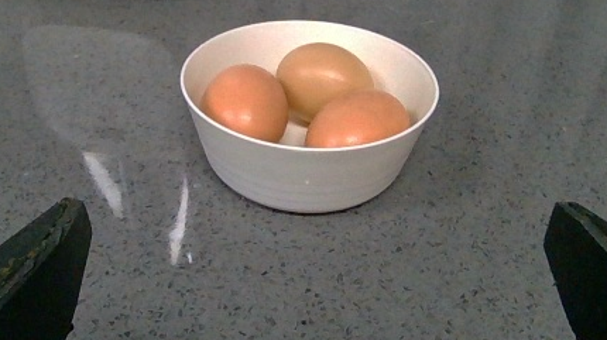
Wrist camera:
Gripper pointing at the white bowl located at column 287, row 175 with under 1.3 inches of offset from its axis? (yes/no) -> no
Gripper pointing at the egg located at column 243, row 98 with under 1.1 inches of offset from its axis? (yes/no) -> no
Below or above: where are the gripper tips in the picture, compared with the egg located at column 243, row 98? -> below
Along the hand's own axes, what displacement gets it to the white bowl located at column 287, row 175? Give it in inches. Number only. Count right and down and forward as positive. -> 0.1, 2.9, 4.0
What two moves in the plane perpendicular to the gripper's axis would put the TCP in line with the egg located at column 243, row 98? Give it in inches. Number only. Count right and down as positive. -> -0.7, 2.5
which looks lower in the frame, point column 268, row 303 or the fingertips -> point column 268, row 303
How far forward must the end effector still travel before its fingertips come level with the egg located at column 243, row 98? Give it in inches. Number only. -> 5.8
